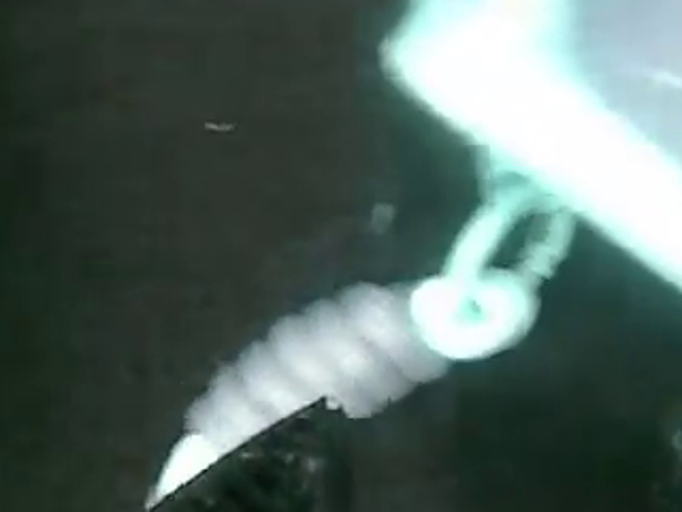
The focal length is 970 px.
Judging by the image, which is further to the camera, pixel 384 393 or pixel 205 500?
pixel 384 393

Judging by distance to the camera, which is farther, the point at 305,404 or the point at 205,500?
the point at 305,404

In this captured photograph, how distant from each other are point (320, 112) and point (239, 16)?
0.016m

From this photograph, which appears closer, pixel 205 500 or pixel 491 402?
pixel 205 500

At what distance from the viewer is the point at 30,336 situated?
148 mm

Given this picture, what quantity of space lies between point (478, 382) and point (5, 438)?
74mm

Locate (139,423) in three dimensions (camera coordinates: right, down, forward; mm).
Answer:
(-31, 26, 151)

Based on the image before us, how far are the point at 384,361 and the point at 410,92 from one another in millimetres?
39

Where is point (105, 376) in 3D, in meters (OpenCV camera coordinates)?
(-0.035, 0.018, 0.148)

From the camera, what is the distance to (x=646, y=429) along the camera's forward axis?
143 millimetres

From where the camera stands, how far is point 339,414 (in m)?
0.139

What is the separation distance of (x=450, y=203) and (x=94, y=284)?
53 mm

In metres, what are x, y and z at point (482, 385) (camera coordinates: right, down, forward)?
(0.021, 0.019, 0.143)

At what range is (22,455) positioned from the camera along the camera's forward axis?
0.155 meters

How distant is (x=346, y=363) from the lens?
0.142m

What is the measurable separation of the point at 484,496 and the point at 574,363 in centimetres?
2.7

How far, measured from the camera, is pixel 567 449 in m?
0.145

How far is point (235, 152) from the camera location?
13.5 cm

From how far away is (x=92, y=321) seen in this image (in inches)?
5.74

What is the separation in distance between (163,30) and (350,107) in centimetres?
2.6

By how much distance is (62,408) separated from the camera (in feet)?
0.496
